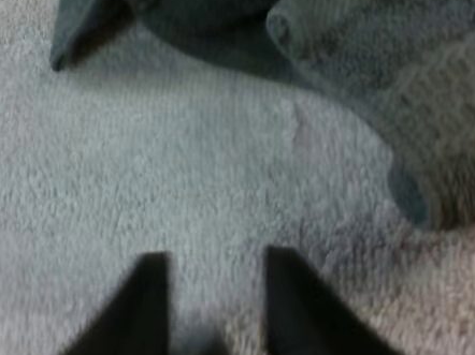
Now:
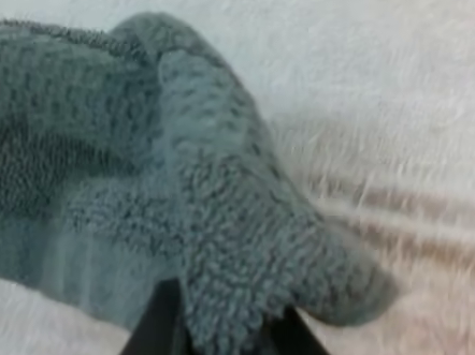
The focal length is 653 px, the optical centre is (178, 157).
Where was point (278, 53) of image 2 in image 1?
out of view
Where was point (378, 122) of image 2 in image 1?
out of view
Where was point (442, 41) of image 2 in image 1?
out of view
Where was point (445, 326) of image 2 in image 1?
out of view
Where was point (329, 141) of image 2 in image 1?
out of view
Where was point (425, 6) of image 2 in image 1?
out of view
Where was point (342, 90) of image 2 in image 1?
out of view
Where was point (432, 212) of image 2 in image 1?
out of view
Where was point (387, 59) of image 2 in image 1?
out of view
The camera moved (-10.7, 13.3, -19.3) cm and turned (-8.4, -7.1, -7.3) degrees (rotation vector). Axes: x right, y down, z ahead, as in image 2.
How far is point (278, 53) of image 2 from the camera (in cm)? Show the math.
Same point in image 1: out of view, so can't triangulate
Estimated depth ≈ 39.5 cm
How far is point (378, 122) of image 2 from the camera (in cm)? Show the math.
Same point in image 1: out of view, so can't triangulate
Estimated depth ≈ 36.3 cm
